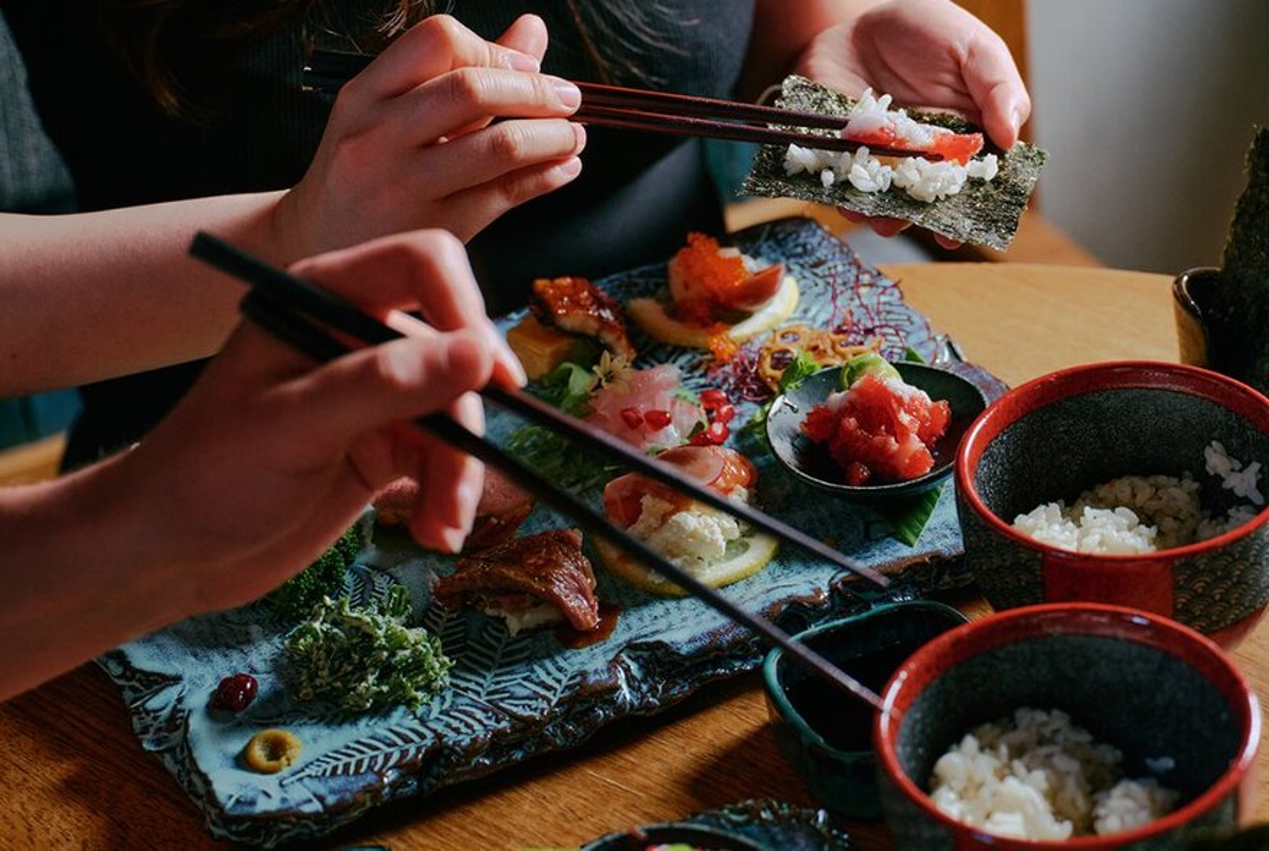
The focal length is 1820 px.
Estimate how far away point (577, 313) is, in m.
1.056
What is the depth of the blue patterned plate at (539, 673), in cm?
78.5
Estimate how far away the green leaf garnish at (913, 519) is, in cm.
86.3
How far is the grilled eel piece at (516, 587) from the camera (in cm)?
82.2
